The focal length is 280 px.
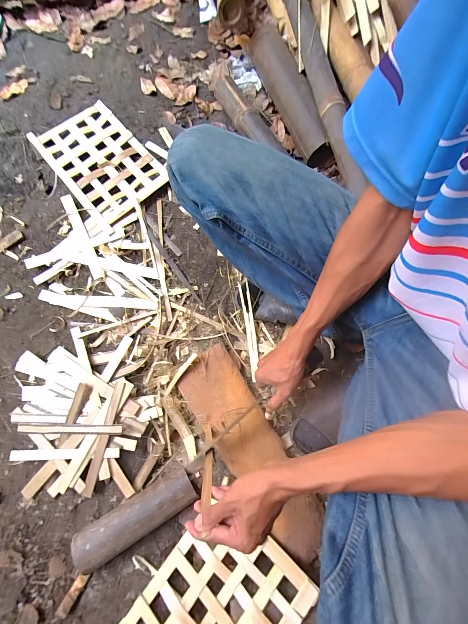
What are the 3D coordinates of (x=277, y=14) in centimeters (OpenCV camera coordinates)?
(13.0, -88.4, 82.1)

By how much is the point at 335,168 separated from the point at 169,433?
2.502 ft

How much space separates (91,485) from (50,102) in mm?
1000

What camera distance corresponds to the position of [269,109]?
79.8 cm

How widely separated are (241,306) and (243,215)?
279mm

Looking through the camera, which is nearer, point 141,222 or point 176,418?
point 176,418

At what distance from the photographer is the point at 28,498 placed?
0.550m

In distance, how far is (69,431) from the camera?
0.561m

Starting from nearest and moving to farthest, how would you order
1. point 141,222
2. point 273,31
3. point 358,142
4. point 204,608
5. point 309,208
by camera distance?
point 358,142, point 309,208, point 204,608, point 141,222, point 273,31

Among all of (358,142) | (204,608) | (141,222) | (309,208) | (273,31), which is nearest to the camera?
(358,142)

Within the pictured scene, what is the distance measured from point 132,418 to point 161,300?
10.34 inches

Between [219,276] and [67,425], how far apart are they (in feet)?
1.497

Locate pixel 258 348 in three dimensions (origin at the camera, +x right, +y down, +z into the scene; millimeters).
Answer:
(56, 82, 627)

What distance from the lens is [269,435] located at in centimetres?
56.2

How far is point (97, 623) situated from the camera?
496 mm

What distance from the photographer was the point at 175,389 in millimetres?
604

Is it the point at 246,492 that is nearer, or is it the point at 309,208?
the point at 246,492

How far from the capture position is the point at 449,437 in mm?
268

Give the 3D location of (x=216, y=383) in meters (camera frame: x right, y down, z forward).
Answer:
(-0.038, 0.150, 0.581)

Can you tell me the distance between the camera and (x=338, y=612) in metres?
0.250

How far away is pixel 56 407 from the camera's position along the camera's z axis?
0.580 m

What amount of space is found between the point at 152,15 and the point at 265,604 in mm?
1495

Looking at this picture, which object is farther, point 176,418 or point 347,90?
point 347,90
